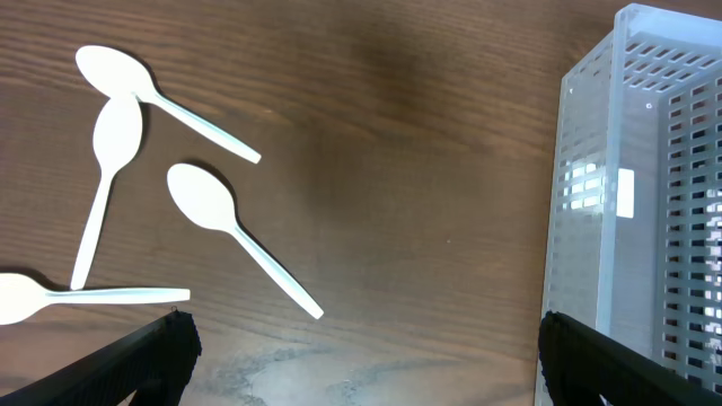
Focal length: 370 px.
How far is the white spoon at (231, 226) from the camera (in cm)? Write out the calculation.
Actual size ≈ 17.4 cm
Opposite edges: (172, 167), (321, 316)
Size in pixels = sqrt((321 - 172)^2 + (316 - 167)^2) = 211 px
Depth = focal length * actual size / size in pixels = 370 * 17.4 / 211 = 30.5 cm
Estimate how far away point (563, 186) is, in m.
0.311
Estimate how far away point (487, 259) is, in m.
0.320
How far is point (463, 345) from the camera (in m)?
0.308
